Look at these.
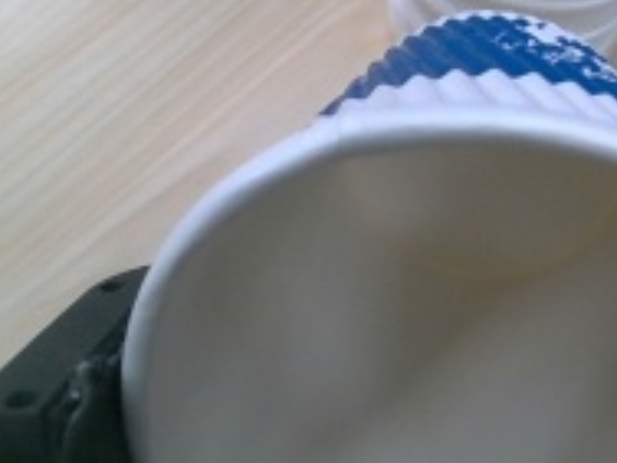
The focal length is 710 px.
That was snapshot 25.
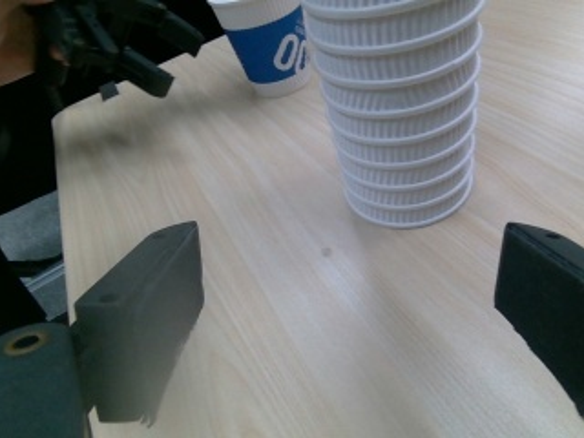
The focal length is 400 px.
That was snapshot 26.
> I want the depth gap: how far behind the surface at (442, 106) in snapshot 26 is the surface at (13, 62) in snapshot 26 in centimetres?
Just about 15.4 cm.
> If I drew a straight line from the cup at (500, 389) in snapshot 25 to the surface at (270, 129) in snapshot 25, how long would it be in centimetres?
Around 14.5 cm, point to point.
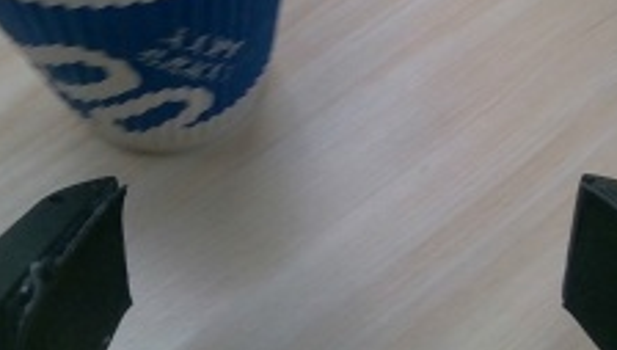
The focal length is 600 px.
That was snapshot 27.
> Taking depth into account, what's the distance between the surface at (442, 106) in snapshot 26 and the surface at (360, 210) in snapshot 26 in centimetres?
That's roughly 8.1 cm.
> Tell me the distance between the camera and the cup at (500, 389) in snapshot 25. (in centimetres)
About 10.7 cm from the camera.
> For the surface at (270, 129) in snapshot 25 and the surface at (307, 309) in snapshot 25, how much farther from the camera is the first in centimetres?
The surface at (270, 129) in snapshot 25 is farther by 12.4 cm.
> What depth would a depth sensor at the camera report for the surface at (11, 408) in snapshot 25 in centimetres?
Its depth is about 6.6 cm.
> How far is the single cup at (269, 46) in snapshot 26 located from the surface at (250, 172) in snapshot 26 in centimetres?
Roughly 11.7 cm in a straight line.
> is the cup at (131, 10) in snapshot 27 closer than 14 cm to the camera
Yes
